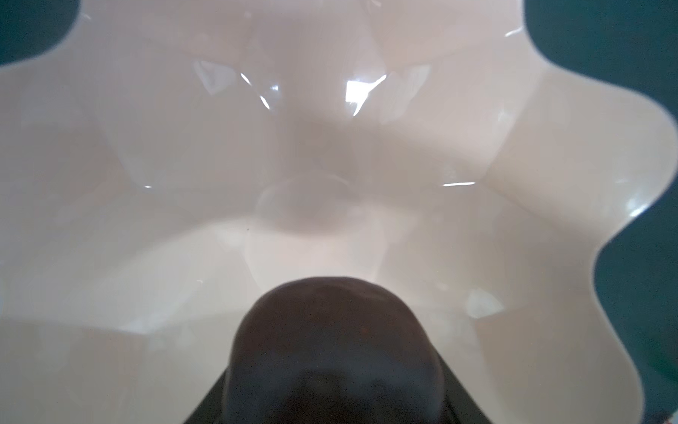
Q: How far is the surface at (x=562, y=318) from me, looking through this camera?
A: Somewhere near 113 millimeters.
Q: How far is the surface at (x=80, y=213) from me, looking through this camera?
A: Somewhere near 94 millimeters.
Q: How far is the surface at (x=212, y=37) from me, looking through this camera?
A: Somewhere near 93 millimeters.
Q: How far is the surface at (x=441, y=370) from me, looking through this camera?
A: Somewhere near 78 millimeters.
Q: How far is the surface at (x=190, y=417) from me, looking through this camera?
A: Somewhere near 64 millimeters.
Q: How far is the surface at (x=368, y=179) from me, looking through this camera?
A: Somewhere near 131 millimeters.
